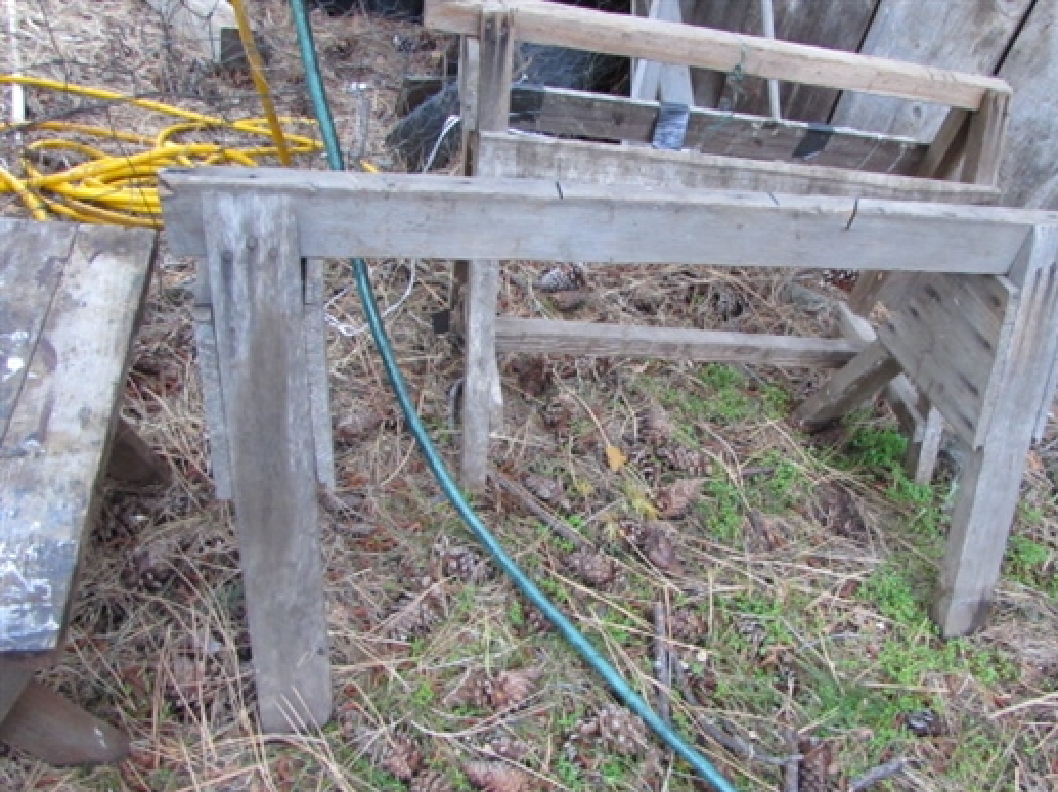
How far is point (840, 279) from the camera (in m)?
2.967
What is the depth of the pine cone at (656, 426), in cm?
224.2
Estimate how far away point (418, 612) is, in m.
1.733
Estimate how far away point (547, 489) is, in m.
2.021
